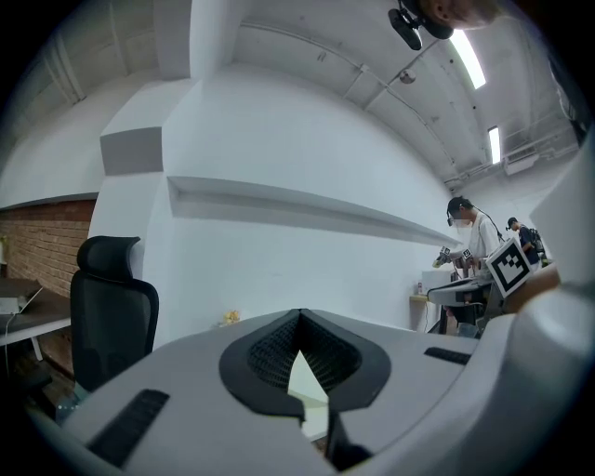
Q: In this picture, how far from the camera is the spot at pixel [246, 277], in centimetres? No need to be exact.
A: 69 centimetres
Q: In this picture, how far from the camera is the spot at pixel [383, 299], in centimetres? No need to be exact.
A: 103 centimetres
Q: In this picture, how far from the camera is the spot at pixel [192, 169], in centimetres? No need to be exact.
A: 53 centimetres
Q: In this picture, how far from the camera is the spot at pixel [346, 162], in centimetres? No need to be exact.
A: 92 centimetres
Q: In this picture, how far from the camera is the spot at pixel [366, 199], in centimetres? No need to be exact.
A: 92 centimetres
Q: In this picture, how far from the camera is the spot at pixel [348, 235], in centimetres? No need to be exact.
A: 100 centimetres
